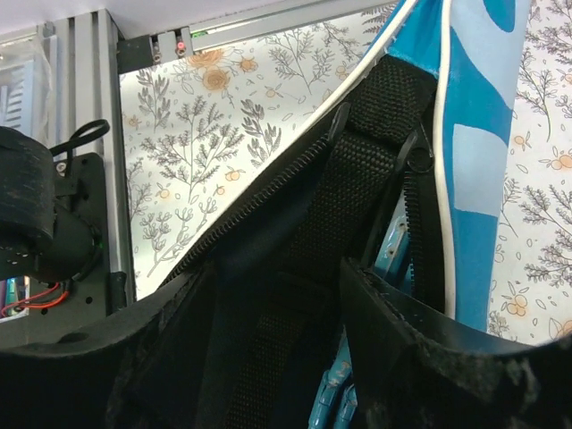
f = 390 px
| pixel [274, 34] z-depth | 44 cm |
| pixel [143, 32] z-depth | 51 cm |
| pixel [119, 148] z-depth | 40 cm |
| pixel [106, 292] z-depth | 32 cm |
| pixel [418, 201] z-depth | 11 cm |
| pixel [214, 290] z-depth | 13 cm |
